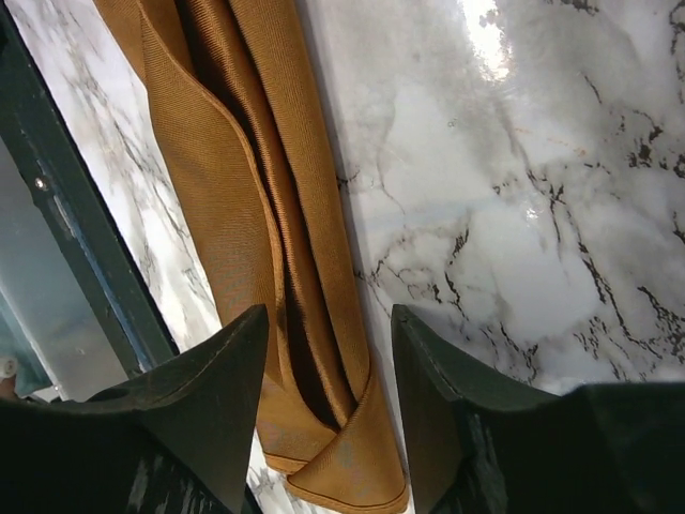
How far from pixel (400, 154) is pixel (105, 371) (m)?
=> Approx. 0.463 metres
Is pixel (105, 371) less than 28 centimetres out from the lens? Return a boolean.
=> False
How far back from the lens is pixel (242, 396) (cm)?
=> Approx. 11.2 centimetres
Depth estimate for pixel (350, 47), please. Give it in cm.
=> Approx. 12.3 centimetres
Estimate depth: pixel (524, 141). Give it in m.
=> Approx. 0.103 metres
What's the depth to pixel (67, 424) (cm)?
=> Approx. 4.4 centimetres
